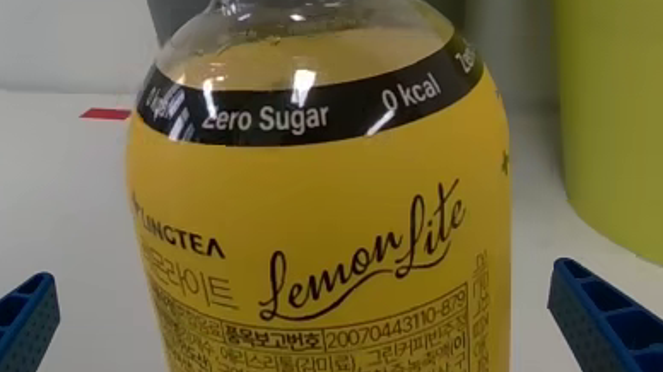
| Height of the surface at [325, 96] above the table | 16.7 centimetres |
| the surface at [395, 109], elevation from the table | 16.4 centimetres |
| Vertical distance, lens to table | 19.9 centimetres |
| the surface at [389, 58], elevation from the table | 16.9 centimetres |
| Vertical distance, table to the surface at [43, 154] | 0.0 centimetres |
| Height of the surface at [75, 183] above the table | 0.0 centimetres |
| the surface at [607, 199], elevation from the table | 2.2 centimetres |
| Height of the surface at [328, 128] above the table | 16.3 centimetres |
